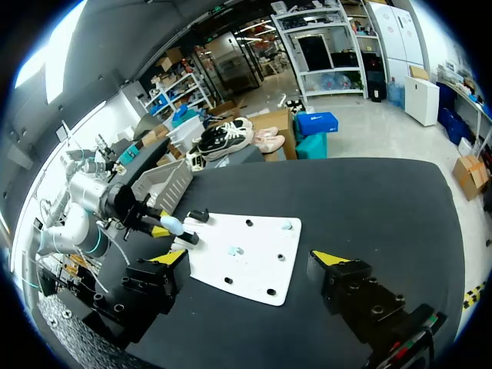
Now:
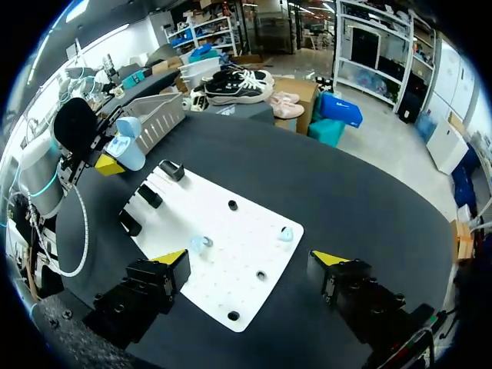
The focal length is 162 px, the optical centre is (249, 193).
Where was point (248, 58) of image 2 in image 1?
[223, 106]
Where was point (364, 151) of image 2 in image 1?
[353, 148]
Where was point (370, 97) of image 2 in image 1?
[340, 96]
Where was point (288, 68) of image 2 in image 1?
[261, 101]
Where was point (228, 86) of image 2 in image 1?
[217, 141]
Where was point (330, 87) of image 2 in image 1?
[301, 105]
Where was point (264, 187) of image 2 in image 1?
[266, 205]
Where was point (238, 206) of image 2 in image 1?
[253, 222]
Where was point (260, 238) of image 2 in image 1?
[273, 236]
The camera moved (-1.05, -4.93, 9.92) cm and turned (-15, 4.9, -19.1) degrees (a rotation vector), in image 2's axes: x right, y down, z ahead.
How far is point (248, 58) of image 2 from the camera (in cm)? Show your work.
Same point in image 1: (223, 106)
Lens distortion: too large to triangulate
Estimated depth: about 188.1 cm
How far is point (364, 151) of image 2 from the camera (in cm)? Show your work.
Same point in image 1: (353, 148)
Lens distortion: too large to triangulate
Estimated depth: about 123.7 cm
